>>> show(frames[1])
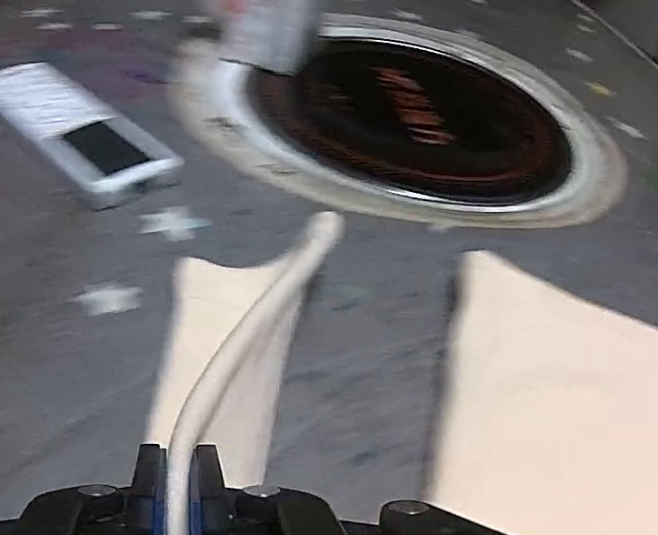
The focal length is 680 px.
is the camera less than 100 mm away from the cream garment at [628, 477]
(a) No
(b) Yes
(a)
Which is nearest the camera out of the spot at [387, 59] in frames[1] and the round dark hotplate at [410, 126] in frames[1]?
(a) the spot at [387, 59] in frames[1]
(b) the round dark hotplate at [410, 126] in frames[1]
(b)
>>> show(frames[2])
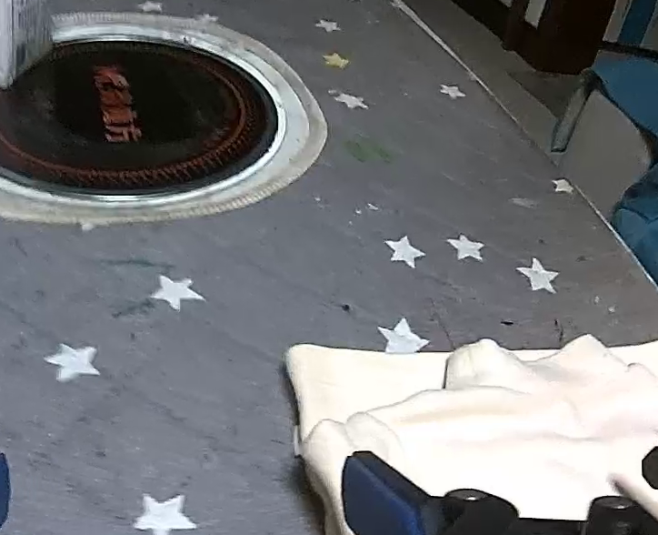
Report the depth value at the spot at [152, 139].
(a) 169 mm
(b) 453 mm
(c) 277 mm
(b)
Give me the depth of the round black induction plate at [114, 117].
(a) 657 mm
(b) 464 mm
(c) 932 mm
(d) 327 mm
(b)
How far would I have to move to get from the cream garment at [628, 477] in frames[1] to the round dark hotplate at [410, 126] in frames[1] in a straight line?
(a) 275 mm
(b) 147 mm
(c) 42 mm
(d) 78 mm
(a)
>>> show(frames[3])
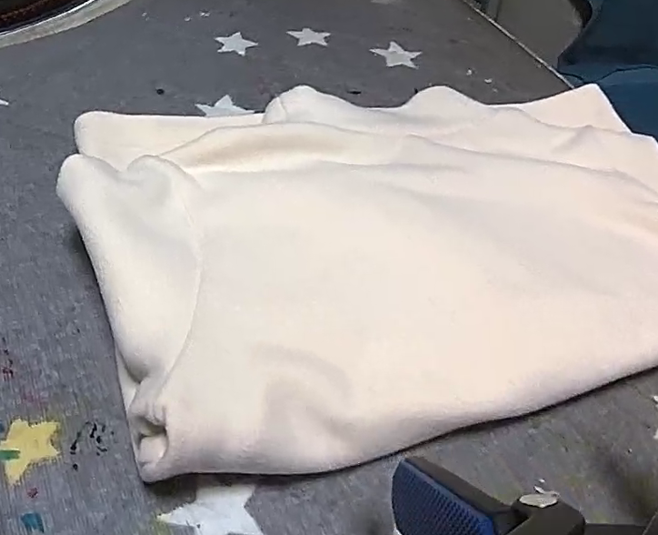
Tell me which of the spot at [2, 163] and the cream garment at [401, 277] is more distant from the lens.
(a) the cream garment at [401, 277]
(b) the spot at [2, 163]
(b)
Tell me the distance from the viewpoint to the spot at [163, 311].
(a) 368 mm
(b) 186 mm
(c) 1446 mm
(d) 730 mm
(b)
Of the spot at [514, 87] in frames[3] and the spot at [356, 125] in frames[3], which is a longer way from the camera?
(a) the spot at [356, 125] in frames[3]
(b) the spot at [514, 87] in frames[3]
(b)
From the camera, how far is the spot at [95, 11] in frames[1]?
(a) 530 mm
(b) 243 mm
(a)
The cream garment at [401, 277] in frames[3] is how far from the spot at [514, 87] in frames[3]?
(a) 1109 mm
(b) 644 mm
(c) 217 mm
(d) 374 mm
(c)
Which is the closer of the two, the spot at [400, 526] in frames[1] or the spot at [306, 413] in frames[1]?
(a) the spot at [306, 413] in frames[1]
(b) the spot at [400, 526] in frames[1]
(b)
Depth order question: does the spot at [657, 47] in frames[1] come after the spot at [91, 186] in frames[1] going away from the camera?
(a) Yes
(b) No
(a)
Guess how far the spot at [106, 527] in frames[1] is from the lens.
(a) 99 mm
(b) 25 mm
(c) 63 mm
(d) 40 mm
(a)
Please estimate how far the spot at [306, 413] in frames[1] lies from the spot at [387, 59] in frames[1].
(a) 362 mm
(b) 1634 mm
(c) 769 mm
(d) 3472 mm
(a)
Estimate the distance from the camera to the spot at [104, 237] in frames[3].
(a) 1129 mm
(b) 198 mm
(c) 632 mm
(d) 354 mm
(b)
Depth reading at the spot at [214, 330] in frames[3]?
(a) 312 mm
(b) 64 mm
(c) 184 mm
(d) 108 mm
(c)
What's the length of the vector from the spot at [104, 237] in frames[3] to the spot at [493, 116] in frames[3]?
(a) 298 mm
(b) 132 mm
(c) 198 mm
(c)
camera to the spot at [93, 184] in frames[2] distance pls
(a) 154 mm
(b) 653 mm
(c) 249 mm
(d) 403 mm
(d)
